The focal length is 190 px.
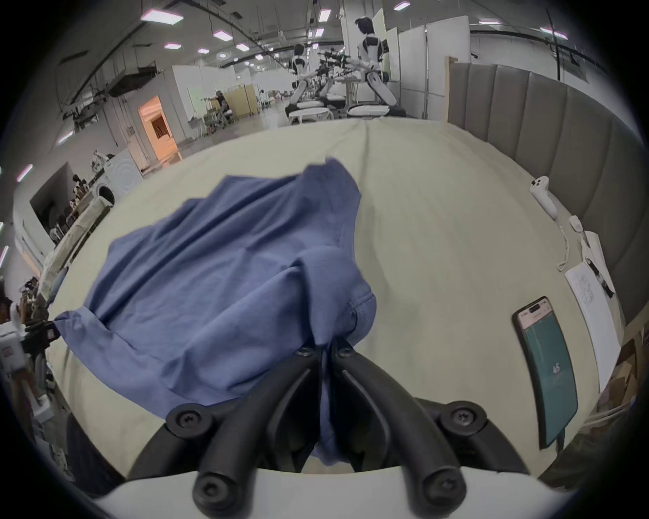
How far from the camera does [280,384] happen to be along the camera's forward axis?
0.219ft

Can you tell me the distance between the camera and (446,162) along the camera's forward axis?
0.337 m

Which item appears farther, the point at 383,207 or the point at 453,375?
the point at 383,207

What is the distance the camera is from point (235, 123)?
5.115 metres

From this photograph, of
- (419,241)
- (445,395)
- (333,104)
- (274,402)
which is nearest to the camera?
(274,402)

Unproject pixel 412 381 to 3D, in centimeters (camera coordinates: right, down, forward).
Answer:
(6.7, 9.2, 11.7)

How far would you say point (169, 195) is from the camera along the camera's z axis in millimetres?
418

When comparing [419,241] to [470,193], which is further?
[470,193]

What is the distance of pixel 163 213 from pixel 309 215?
403 mm

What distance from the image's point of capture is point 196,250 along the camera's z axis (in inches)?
8.29

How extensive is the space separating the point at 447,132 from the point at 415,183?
0.539 meters

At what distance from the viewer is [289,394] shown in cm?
6.4

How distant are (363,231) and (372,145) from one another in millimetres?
330

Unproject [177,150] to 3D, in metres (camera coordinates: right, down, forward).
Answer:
(-4.983, -3.708, 4.562)

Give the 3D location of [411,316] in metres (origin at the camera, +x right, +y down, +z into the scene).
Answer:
(0.076, 0.049, 0.151)

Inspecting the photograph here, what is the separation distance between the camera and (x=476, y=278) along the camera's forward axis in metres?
0.162

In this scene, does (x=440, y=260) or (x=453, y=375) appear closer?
(x=453, y=375)

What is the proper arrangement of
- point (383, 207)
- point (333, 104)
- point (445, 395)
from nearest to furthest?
1. point (445, 395)
2. point (383, 207)
3. point (333, 104)

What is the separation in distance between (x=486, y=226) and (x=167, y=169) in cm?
127.1

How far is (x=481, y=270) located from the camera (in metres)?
0.166

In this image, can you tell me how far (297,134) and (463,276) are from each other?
66.0 centimetres

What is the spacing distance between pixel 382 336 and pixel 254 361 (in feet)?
0.329

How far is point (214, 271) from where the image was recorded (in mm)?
186
